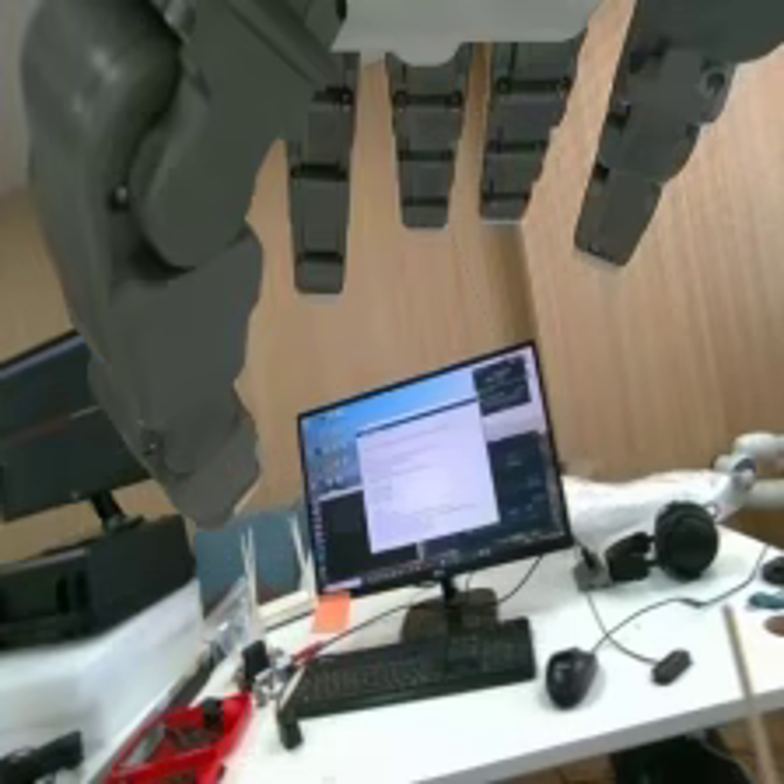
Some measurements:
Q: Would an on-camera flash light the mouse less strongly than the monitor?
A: No
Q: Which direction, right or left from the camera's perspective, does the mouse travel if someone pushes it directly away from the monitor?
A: Right
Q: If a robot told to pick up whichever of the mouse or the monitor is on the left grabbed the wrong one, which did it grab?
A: The mouse
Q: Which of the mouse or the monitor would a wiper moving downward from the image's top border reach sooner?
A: The monitor
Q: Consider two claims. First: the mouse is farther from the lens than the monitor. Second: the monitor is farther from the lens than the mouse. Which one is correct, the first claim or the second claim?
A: The second claim
